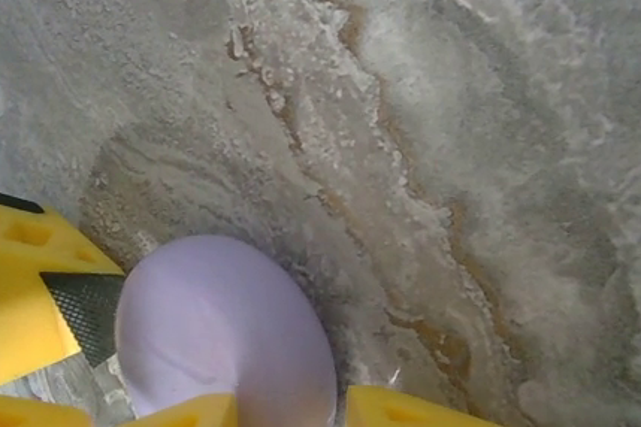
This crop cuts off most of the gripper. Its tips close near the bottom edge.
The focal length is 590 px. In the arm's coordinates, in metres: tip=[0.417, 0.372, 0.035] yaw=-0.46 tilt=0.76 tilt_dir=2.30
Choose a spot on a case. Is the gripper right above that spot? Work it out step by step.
Case: at (215, 344)
Going straight down, the gripper lands at: (290, 415)
Gap right in the image ~ -0.012 m
Gap up in the image ~ 0.011 m
Image right, in the arm's axes = (cos(yaw), sin(yaw)) = (cos(-0.46), sin(-0.46)) = (0.896, -0.444)
Image up, in the arm's axes = (-sin(yaw), cos(yaw)) = (0.444, 0.896)
Move = gap right * image right + gap up * image up = -0.012 * (0.896, -0.444) + 0.011 * (0.444, 0.896) = (-0.006, 0.015) m
Target = tip + move = (0.417, 0.372) + (-0.006, 0.015) = (0.411, 0.387) m
Length of the move = sqrt((-0.006)**2 + 0.015**2) = 0.016 m
Lined up (within 0.02 m)? 0.016 < 0.02, so yes
